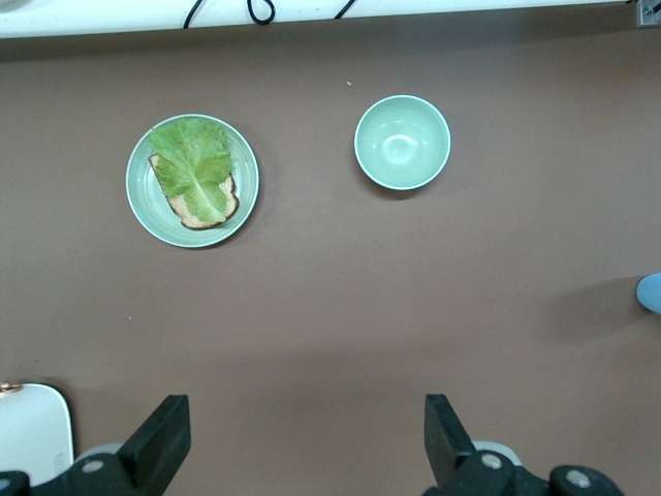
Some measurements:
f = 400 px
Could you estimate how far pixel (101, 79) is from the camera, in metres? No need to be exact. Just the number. 0.62
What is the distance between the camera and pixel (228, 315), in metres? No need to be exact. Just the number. 0.61
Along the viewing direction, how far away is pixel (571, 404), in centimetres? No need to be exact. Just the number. 61
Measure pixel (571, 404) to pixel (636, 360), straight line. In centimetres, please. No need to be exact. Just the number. 12
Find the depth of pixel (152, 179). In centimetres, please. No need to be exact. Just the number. 61
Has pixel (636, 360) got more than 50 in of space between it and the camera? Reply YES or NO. NO.
